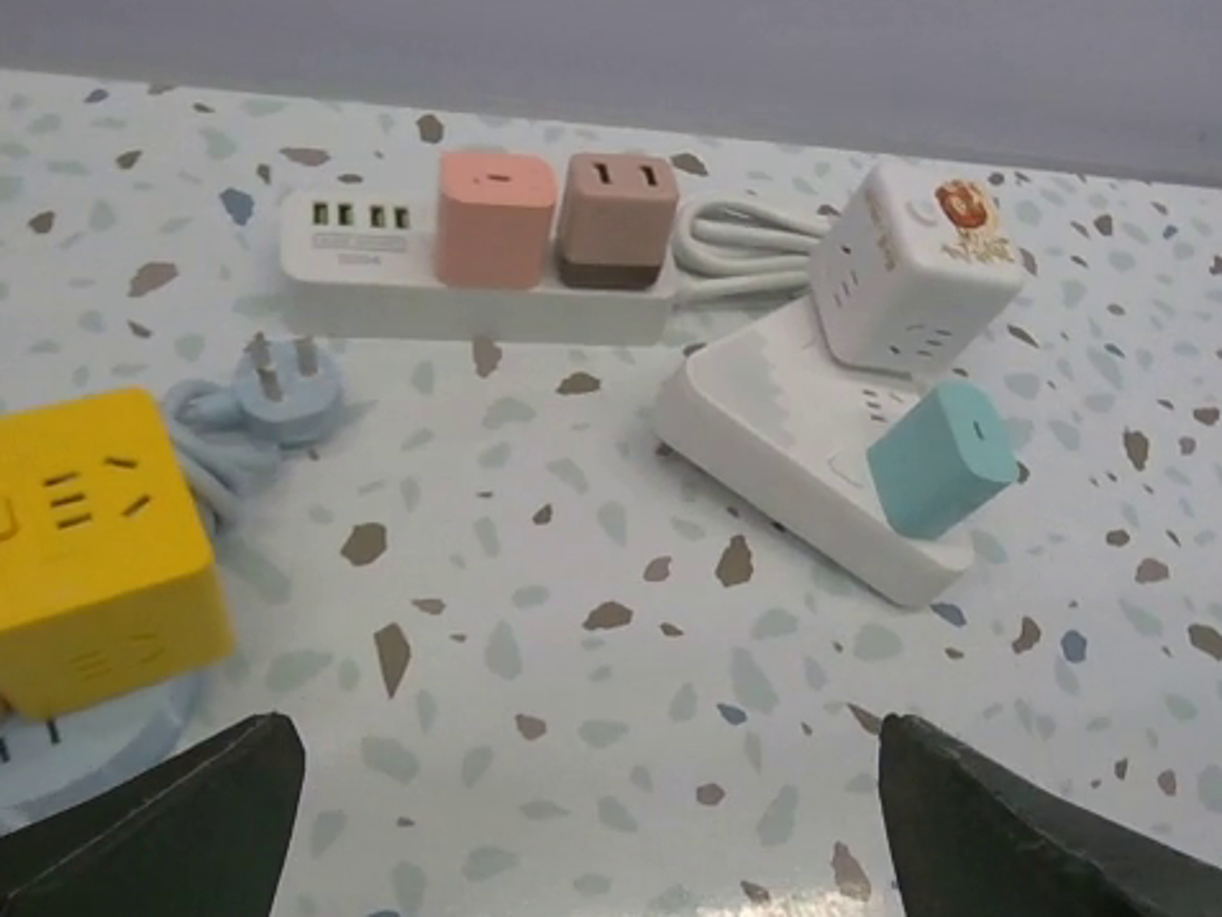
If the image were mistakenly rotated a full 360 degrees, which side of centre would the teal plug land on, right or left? right
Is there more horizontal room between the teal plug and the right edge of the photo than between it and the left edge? no
